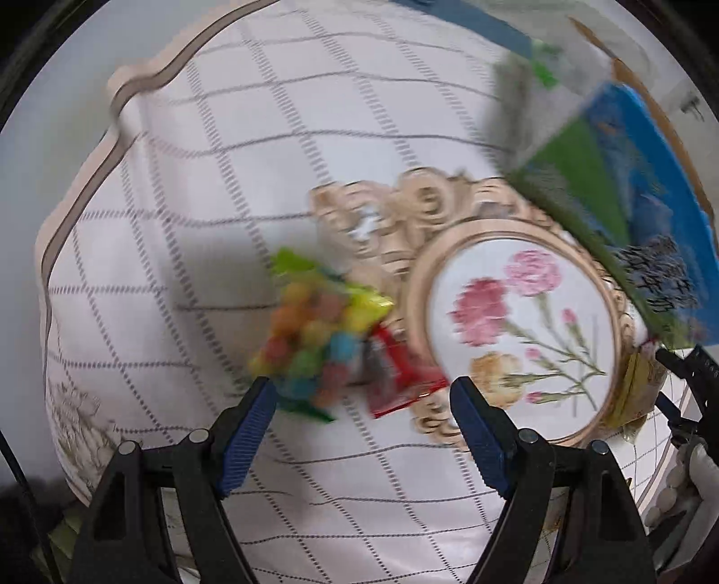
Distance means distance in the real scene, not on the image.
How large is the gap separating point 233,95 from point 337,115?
0.089 metres

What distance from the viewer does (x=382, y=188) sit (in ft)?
0.585

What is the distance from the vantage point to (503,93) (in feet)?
0.579

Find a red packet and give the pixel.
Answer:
(396, 378)

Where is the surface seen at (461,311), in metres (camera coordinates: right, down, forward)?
(0.071, 0.006, 0.183)

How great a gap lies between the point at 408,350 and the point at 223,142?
0.665 ft

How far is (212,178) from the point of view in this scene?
0.537 feet

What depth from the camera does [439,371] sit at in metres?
0.183

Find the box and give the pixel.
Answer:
(629, 180)

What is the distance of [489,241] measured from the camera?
181 mm

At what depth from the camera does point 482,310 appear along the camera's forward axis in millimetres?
182

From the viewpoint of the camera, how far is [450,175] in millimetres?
179

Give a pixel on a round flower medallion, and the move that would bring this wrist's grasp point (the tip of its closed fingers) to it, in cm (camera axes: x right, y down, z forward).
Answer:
[517, 333], offset (11.8, -1.2, 5.0)

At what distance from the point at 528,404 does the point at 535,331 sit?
0.060 meters

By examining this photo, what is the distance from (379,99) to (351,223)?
0.346 feet

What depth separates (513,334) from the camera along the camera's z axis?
0.181 meters

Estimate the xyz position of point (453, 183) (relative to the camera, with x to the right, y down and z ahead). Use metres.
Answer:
(0.069, -0.087, 0.180)
